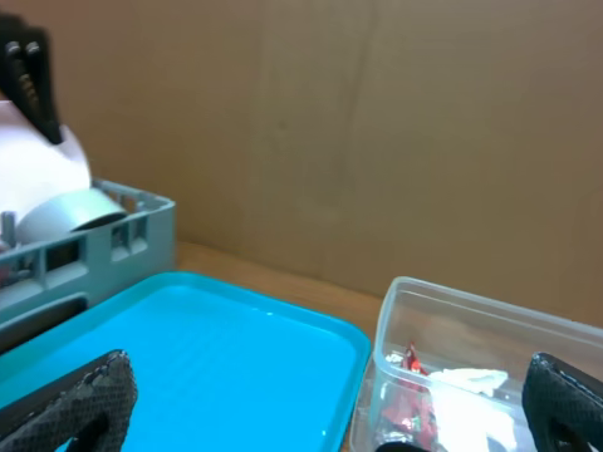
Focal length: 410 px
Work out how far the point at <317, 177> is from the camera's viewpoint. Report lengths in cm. 62.1
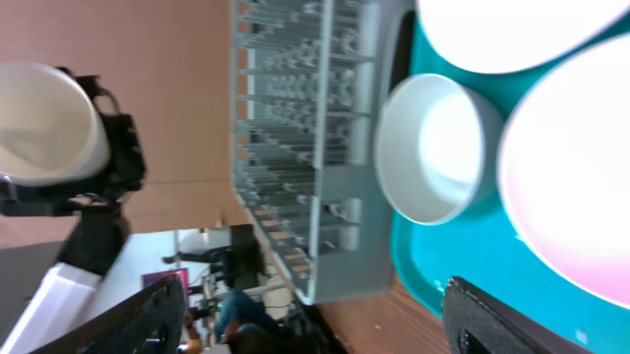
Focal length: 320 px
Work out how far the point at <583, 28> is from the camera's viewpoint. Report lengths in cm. 18.2
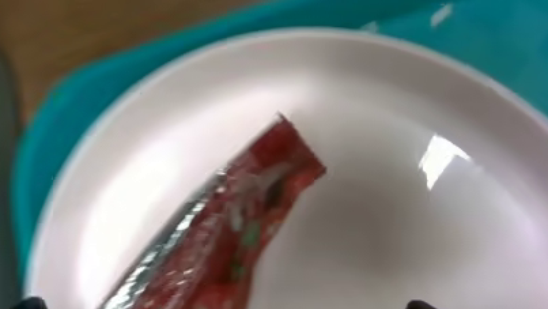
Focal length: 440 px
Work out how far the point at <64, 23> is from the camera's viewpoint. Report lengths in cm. 17.6
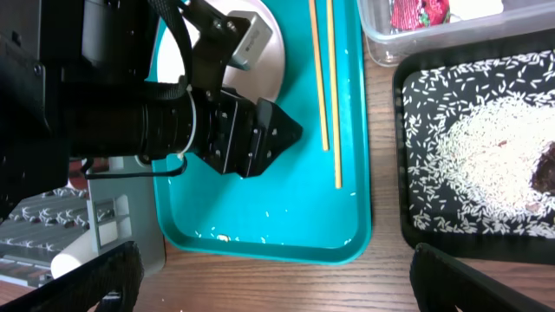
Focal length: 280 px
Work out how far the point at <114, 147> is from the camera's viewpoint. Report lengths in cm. 18.0
